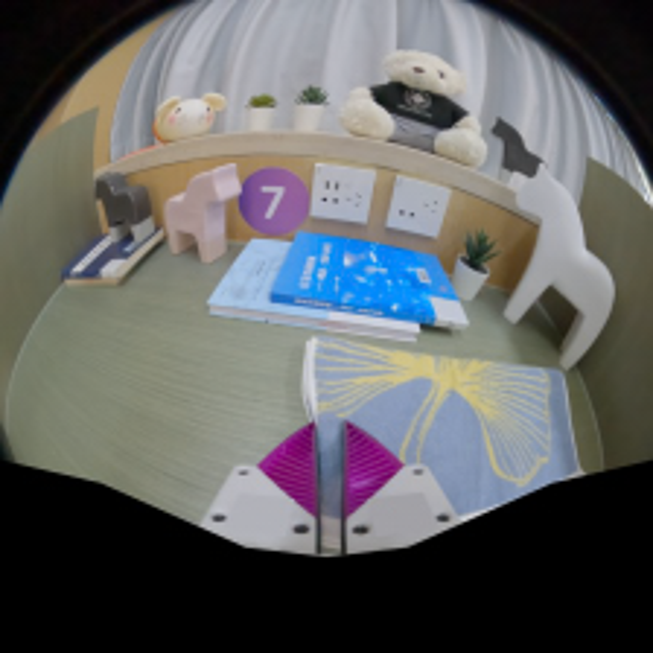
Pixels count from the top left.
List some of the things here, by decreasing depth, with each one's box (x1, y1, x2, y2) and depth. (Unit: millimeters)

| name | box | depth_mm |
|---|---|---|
| purple round sign | [239, 169, 309, 236] | 363 |
| white wall socket | [388, 175, 452, 236] | 341 |
| white wall socket | [312, 163, 376, 224] | 341 |
| small potted plant | [452, 230, 498, 300] | 336 |
| bright blue book | [271, 233, 469, 329] | 318 |
| pink animal figurine | [163, 163, 242, 262] | 309 |
| light blue book | [207, 239, 420, 341] | 298 |
| blue yellow patterned cloth | [306, 338, 583, 519] | 189 |

